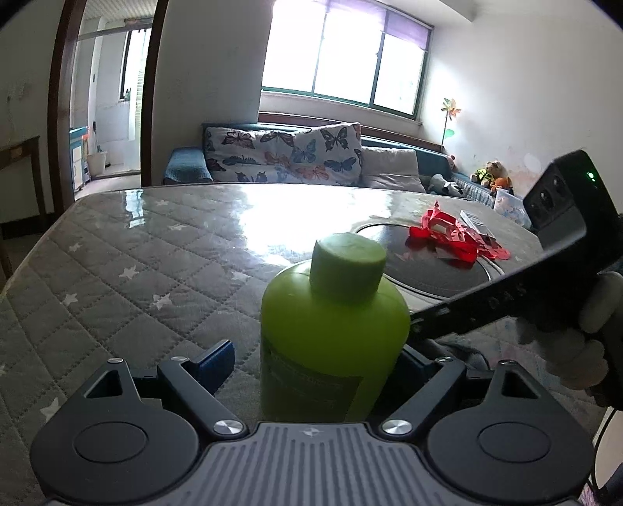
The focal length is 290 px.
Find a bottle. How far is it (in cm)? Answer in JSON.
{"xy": [334, 320], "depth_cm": 9.4}
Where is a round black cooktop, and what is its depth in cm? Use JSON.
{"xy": [420, 266], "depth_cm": 37.8}
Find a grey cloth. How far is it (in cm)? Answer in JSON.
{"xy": [146, 276], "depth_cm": 26.0}
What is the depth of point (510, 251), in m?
0.50
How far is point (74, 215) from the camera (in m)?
0.36
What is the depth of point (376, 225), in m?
0.48
